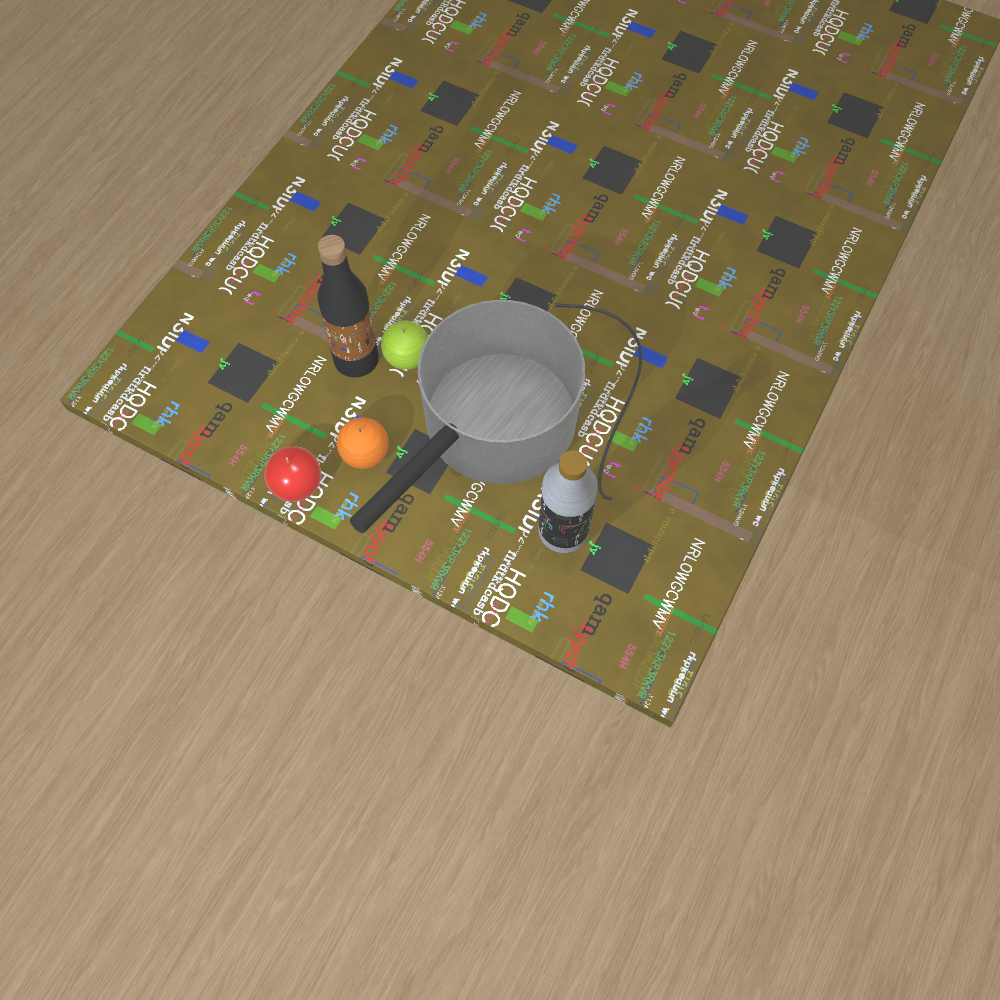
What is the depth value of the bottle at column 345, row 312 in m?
1.24 m
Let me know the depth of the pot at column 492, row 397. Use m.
1.35 m
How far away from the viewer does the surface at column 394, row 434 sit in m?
1.33 m
